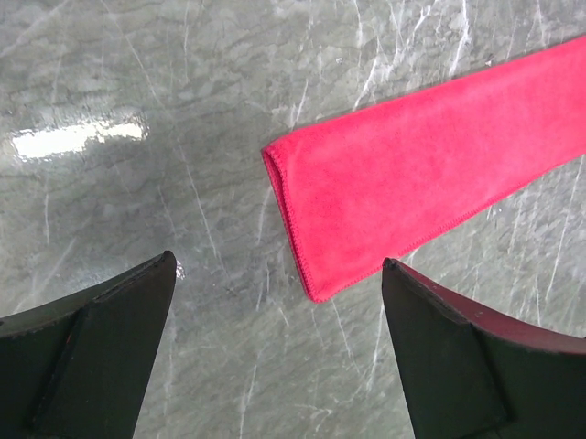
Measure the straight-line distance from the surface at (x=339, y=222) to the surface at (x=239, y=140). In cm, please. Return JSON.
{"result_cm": 10.7}
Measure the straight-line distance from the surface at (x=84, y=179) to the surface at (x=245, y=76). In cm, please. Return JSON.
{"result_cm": 12.8}
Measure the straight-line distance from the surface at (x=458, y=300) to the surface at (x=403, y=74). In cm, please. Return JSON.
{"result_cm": 26.9}
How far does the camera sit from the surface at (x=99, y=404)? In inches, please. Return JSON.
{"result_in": 3.6}
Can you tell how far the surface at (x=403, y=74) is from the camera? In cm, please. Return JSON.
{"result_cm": 31.4}
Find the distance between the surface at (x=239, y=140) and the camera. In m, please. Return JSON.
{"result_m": 0.261}
